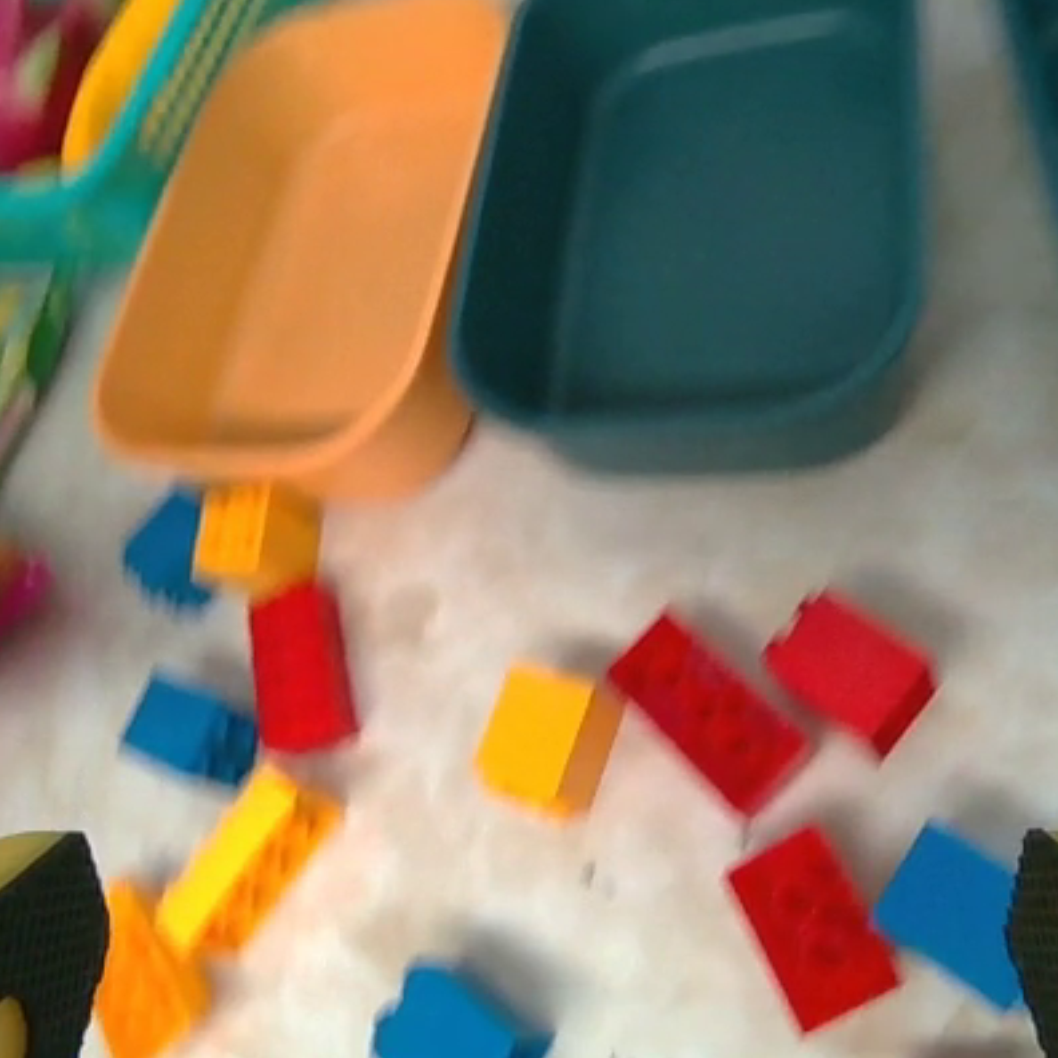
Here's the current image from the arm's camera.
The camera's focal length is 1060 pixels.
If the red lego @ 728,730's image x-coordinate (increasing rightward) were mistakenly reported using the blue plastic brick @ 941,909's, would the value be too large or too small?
too large
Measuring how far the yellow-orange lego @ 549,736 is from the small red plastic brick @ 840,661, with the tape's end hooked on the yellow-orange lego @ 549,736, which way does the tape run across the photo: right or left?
right
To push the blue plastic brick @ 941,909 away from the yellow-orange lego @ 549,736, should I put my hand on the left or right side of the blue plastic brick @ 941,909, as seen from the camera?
left
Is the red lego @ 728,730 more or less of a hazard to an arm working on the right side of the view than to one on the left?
more
